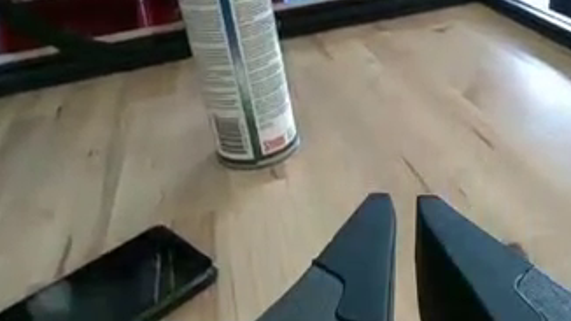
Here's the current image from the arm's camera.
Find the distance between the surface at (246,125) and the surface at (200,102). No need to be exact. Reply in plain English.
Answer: The estimated distance from the surface at (200,102) to the surface at (246,125) is 17 cm.
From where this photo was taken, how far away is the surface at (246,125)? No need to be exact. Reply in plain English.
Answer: The depth of the surface at (246,125) is 44 cm.
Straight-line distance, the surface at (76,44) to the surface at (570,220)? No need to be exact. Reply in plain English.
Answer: The estimated distance from the surface at (570,220) to the surface at (76,44) is 60 cm.
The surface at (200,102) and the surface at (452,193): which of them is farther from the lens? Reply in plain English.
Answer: Ranking the surface at (200,102) and the surface at (452,193) by depth, the farther comes out as the surface at (200,102).
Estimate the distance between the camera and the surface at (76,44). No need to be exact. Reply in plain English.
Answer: The surface at (76,44) has a depth from the camera of 71 cm.
